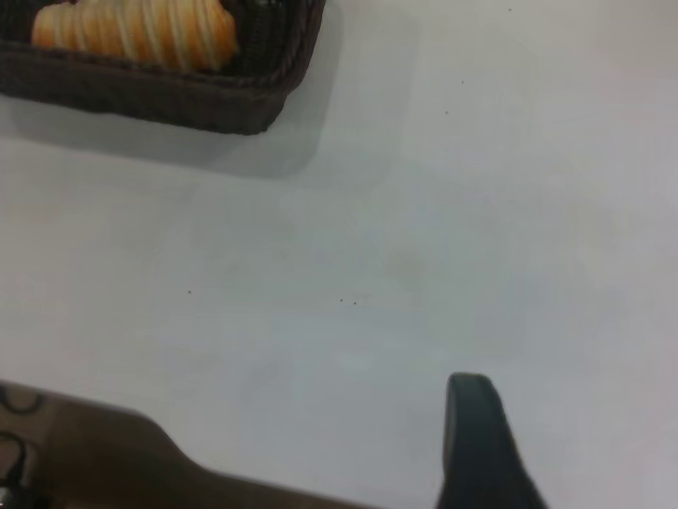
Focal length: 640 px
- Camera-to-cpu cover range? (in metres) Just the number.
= No cpu cover in view.
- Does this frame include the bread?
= Yes.
